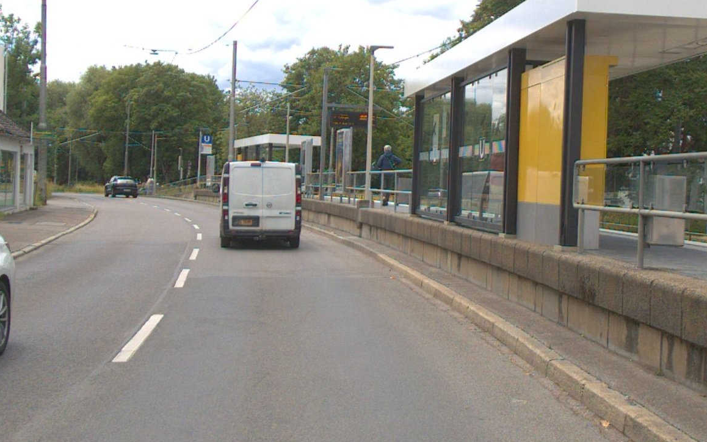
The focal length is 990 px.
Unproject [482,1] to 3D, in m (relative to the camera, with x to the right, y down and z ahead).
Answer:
(6.74, -10.90, 51.00)

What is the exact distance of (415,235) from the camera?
18442 mm

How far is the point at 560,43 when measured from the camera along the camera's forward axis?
11889mm

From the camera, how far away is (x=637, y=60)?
1325 centimetres

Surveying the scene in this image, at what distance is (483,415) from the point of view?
6.76 metres

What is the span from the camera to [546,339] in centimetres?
921

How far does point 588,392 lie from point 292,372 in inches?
95.3

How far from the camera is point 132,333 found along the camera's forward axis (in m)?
10.3

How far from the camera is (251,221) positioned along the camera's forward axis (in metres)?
21.8

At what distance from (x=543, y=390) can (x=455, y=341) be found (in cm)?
238

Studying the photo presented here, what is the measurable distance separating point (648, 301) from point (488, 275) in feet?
19.2

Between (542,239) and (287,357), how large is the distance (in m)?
4.03

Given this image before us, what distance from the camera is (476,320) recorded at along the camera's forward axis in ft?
37.3

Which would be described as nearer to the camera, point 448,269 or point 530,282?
point 530,282

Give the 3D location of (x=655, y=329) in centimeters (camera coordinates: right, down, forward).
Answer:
(236, 81, 773)

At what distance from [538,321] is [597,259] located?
127 centimetres

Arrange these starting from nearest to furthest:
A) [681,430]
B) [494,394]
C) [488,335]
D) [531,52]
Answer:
[681,430], [494,394], [488,335], [531,52]

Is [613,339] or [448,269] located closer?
[613,339]

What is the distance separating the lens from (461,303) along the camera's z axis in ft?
40.5

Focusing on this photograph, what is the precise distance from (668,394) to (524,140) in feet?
20.2

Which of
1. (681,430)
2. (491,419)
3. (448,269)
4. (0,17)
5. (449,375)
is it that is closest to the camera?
(681,430)

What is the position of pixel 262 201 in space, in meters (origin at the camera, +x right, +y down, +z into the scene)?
(-2.03, -0.41, 21.92)

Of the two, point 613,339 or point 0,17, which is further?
point 0,17
